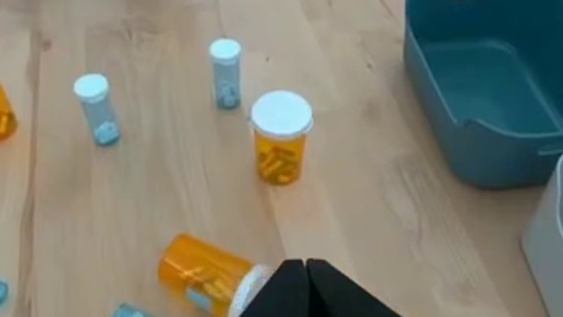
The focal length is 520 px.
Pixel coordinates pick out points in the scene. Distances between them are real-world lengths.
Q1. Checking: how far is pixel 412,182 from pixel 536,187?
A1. Approximately 10.1 cm.

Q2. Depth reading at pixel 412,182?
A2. It's about 43.1 cm away.

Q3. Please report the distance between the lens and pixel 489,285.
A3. Close to 37.5 cm.

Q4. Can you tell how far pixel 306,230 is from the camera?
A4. It's about 39.8 cm away.

